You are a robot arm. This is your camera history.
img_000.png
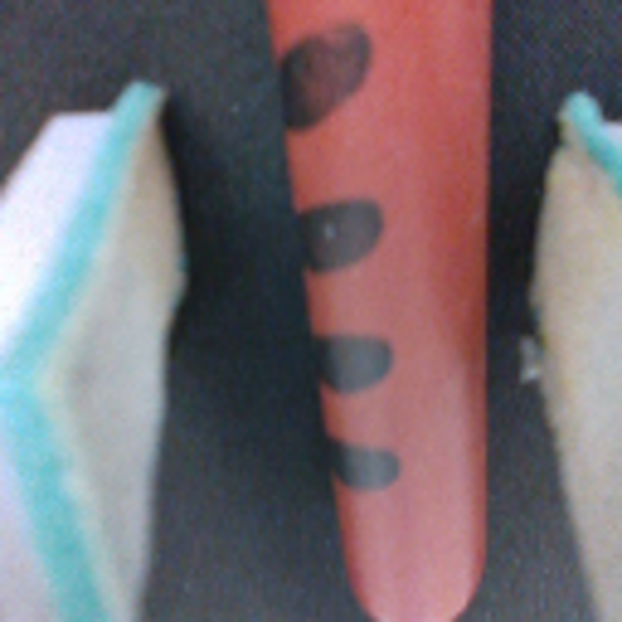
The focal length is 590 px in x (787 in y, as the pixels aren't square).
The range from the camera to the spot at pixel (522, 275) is 3 in.
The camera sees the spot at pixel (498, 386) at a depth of 4 in.
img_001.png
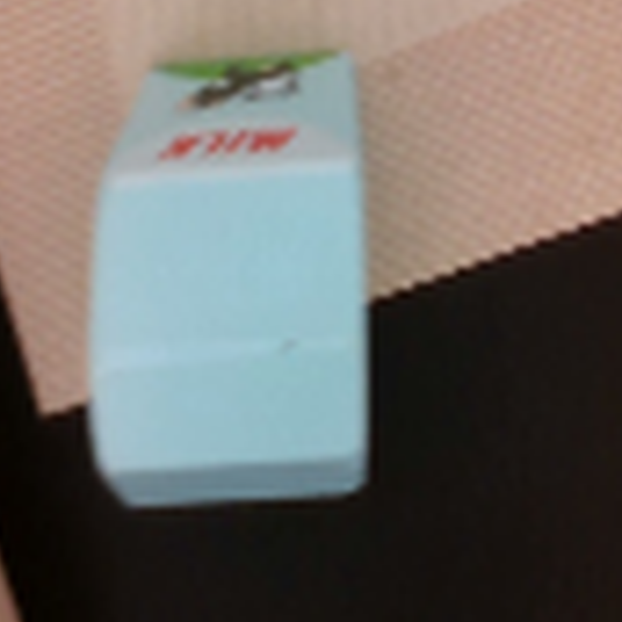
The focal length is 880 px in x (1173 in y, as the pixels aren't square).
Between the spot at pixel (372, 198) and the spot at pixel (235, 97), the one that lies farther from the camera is the spot at pixel (372, 198).
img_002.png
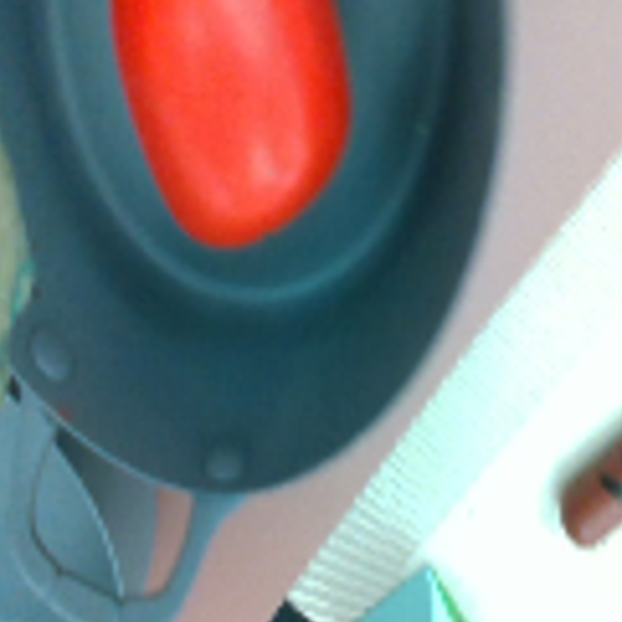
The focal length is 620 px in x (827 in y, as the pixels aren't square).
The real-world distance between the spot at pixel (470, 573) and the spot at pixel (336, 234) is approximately 7 in.
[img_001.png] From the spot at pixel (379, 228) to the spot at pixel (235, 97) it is 2 in.
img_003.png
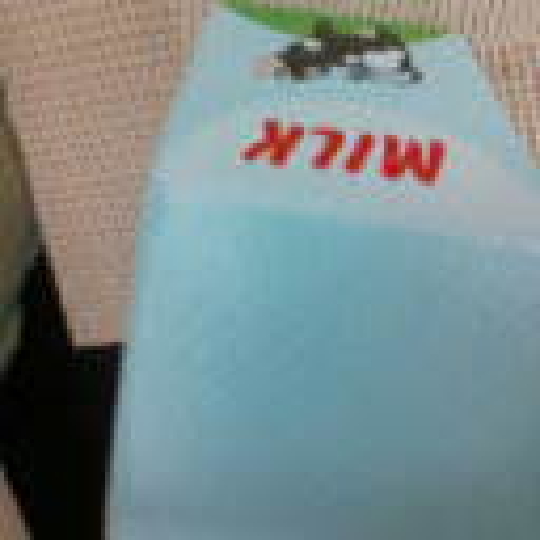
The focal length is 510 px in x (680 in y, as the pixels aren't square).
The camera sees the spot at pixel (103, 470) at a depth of 4 in.
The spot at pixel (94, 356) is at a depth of 4 in.
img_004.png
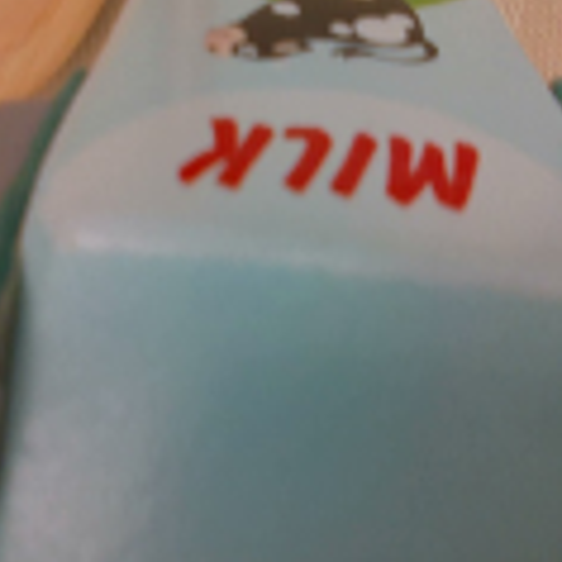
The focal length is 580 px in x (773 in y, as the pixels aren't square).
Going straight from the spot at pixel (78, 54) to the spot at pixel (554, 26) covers 5 in.
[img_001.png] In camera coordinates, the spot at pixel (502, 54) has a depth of 9 in.
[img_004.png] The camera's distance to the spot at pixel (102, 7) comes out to 6 in.
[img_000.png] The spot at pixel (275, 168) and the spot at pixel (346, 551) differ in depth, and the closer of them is the spot at pixel (275, 168).
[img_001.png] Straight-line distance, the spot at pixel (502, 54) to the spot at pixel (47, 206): 5 in.
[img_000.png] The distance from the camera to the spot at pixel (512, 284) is 3 in.
